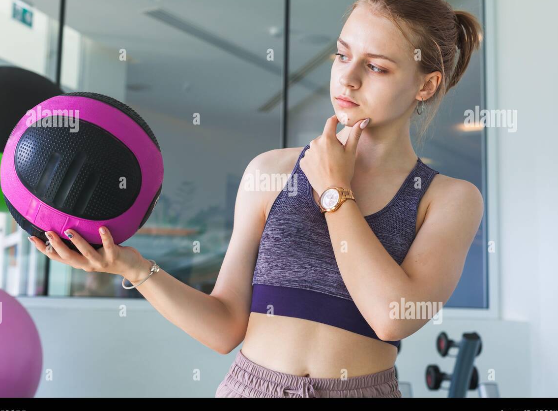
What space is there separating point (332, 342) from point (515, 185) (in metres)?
2.81

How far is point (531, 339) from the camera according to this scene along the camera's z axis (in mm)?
3230

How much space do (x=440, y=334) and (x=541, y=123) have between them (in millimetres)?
1409

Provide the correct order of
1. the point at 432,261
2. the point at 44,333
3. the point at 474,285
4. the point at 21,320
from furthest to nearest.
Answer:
the point at 474,285 → the point at 44,333 → the point at 21,320 → the point at 432,261

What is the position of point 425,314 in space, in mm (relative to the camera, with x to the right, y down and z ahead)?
(270, 200, 1019)

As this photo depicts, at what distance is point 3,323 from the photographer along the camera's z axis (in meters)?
1.96

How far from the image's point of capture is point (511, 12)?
138 inches

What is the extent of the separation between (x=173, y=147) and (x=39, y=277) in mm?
1180

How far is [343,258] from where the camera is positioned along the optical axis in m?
0.92

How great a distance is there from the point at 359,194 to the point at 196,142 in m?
2.69

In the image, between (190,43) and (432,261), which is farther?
(190,43)

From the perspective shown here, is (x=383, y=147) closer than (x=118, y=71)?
Yes

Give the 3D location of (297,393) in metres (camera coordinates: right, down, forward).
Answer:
(0.03, 0.32, 0.94)

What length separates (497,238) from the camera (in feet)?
11.6

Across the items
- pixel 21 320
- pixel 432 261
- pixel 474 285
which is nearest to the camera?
pixel 432 261

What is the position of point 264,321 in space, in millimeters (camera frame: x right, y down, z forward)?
(-27, 211, 1003)

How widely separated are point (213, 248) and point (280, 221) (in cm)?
254

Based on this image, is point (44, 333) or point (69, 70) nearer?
point (44, 333)

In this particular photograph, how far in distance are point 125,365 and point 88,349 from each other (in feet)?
0.71

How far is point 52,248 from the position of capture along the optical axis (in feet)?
3.05

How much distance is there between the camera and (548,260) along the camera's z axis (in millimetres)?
3067

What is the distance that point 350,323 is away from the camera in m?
0.98

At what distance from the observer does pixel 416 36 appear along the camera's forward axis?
3.45 ft
